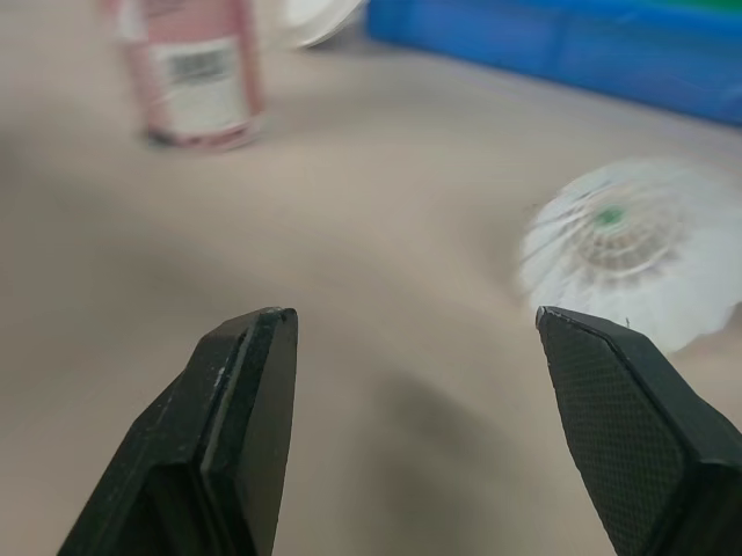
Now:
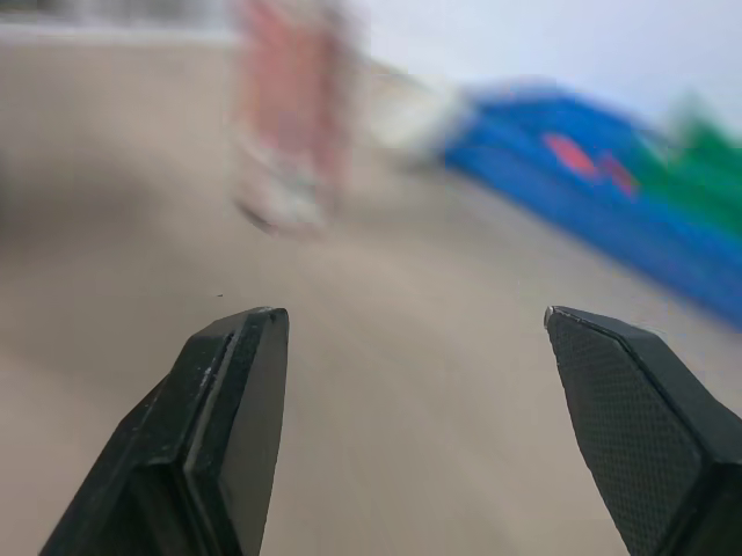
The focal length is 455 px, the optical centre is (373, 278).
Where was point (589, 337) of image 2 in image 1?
on the gripper
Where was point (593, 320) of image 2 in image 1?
on the gripper
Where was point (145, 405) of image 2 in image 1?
on the gripper
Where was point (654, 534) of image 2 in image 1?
on the gripper
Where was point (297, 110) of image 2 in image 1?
out of view
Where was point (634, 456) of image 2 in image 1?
on the gripper
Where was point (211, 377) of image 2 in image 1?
on the gripper
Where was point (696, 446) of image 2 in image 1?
on the gripper
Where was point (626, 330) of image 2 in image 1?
on the gripper
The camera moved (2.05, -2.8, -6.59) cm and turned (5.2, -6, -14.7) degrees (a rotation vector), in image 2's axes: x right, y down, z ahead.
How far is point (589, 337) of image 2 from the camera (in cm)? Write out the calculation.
Same point in image 1: it moves with the camera, so can't triangulate
Depth by eye ≈ 8.4 cm
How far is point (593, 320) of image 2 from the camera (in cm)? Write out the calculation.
Same point in image 1: it moves with the camera, so can't triangulate
Depth by eye ≈ 8.6 cm
